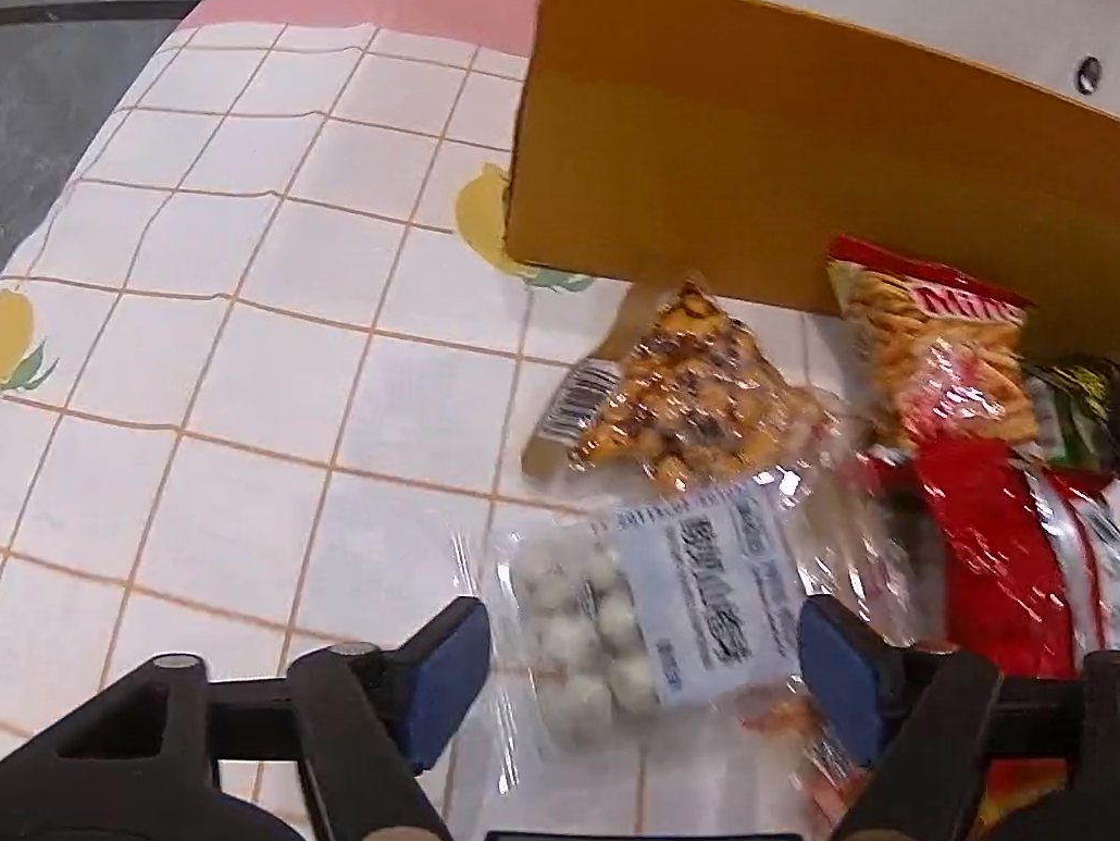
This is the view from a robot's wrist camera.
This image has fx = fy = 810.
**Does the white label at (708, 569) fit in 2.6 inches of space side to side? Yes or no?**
yes

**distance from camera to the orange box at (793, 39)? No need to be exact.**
In this image, the depth of the orange box at (793, 39) is roughly 8 inches.

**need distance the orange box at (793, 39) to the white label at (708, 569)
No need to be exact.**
Between the orange box at (793, 39) and the white label at (708, 569), the distance is 5 inches.

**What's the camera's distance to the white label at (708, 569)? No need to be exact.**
From where the picture was taken, the white label at (708, 569) is about 8 inches away.

